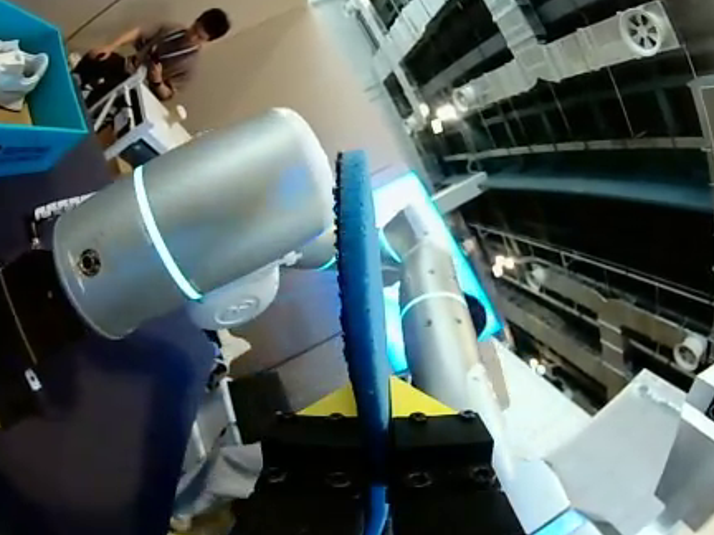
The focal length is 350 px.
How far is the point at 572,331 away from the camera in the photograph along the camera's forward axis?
16.154 ft

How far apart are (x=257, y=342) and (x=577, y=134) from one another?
4321 millimetres

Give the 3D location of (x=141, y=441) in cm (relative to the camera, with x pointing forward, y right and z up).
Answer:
(49.3, -39.8, -32.3)

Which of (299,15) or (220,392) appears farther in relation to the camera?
(299,15)

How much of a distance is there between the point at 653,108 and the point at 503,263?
13.476ft

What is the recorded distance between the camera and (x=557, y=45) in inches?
101.10

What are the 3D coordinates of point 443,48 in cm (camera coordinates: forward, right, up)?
(453.2, 130.4, 338.4)

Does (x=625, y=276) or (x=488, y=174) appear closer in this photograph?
(x=625, y=276)

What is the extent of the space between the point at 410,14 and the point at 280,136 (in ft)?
17.84

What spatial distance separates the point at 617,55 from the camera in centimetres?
202.5

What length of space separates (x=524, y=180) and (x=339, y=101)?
3.44 m

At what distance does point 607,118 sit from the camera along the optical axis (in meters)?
3.01

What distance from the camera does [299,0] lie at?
2005 mm

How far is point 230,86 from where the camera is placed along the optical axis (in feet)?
6.69

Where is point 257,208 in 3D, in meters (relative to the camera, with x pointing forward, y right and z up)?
(0.192, -0.057, 0.033)

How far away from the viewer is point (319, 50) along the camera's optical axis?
6.869ft

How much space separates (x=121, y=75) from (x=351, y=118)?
1514 millimetres

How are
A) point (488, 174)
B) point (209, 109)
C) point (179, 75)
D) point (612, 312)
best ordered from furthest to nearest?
point (488, 174)
point (612, 312)
point (209, 109)
point (179, 75)

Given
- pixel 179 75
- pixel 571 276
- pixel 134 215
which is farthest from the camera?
pixel 571 276

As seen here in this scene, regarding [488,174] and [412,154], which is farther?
[412,154]

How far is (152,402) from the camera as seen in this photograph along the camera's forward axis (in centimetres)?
59.3

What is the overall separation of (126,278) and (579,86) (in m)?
4.55

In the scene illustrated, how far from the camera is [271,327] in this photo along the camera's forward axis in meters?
2.11
